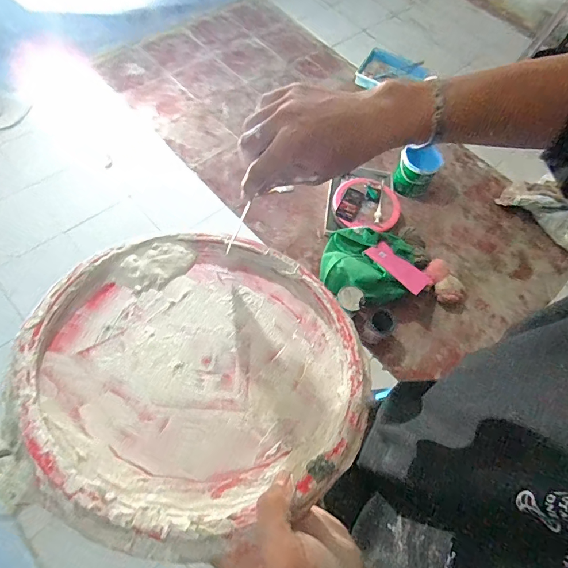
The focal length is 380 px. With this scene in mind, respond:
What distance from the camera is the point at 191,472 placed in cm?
29.7

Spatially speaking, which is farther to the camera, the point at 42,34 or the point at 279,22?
the point at 279,22

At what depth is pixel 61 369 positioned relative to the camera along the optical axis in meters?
0.321

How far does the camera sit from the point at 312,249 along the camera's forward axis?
166.4 cm

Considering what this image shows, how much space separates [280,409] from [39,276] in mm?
1471

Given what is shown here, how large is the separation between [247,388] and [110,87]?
210.6cm

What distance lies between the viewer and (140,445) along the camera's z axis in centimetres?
30.0

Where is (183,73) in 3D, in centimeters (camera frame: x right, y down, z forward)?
(-54.5, -113.6, 206.8)

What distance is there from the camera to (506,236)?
1.827m

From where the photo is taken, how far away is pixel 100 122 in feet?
6.364

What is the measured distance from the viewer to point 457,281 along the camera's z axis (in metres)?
1.610

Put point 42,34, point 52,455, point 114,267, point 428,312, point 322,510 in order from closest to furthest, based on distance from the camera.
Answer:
1. point 52,455
2. point 322,510
3. point 114,267
4. point 428,312
5. point 42,34

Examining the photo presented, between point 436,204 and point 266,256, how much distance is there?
5.529 ft

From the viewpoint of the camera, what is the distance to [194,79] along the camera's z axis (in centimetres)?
205.5

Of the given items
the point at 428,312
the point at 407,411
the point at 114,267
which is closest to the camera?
the point at 114,267

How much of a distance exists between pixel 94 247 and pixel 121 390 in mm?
1419

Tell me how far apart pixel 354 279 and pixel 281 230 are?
1.323 feet

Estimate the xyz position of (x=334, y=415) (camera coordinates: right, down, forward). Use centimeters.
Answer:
(4.7, 12.1, 35.1)

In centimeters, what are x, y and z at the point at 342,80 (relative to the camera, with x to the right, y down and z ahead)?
(34.1, -118.8, 223.6)

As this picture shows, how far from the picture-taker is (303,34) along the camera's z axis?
7.528 feet

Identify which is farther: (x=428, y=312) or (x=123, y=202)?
(x=123, y=202)

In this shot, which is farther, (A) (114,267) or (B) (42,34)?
(B) (42,34)
